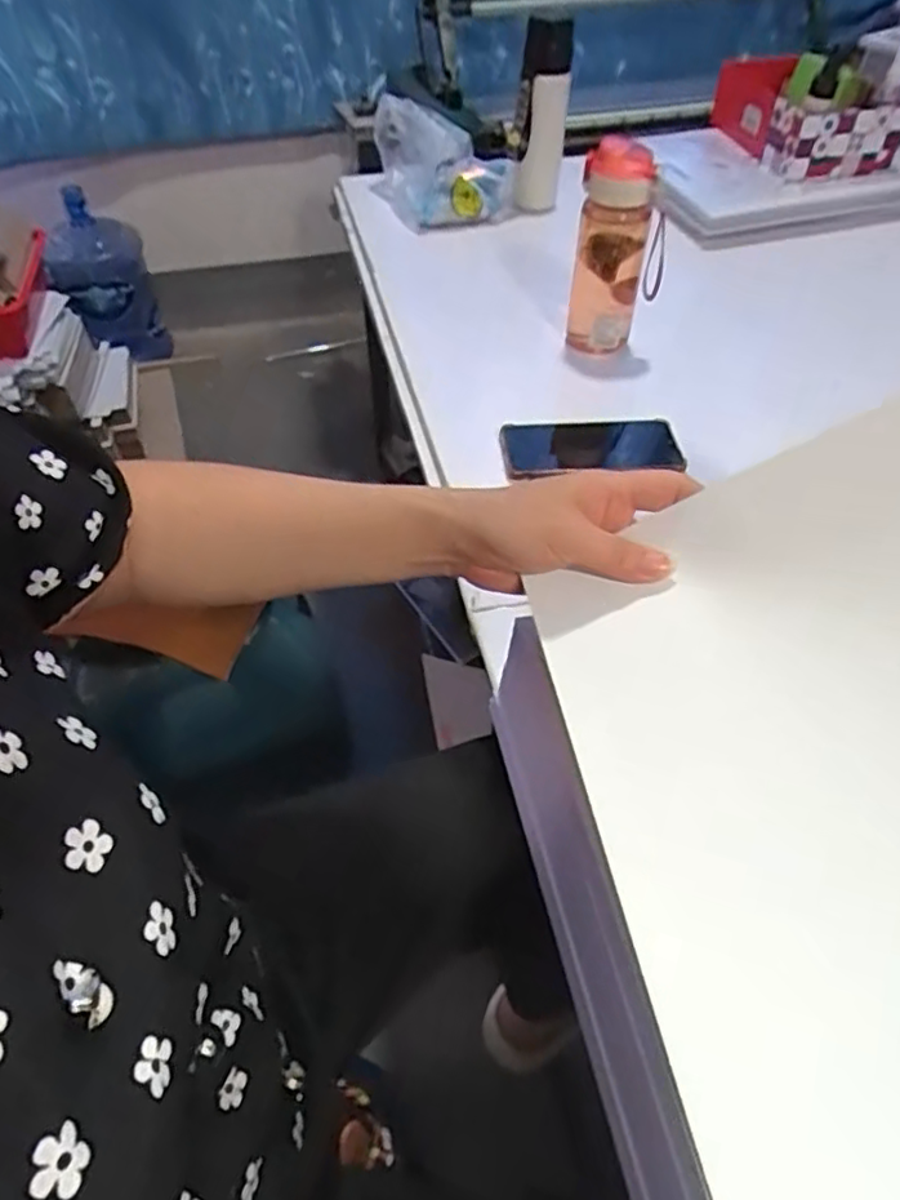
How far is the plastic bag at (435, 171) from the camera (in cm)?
109.2
